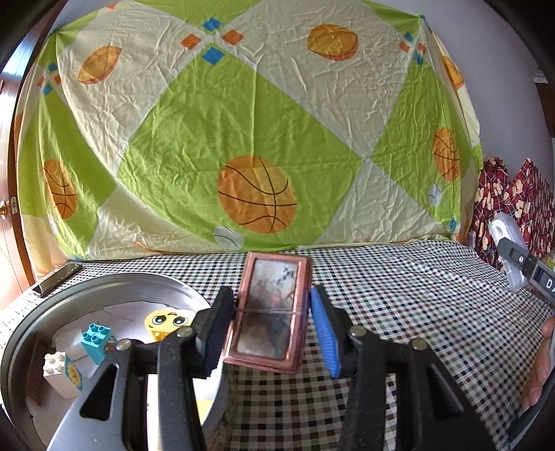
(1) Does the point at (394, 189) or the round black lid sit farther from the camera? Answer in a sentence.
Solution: I'd need a view that shows the round black lid, and this one doesn't.
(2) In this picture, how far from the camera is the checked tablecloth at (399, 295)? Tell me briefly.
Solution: Approximately 288 mm.
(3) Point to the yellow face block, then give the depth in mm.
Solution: (167, 321), 195 mm
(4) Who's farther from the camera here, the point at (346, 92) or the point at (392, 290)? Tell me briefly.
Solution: Farther: the point at (346, 92)
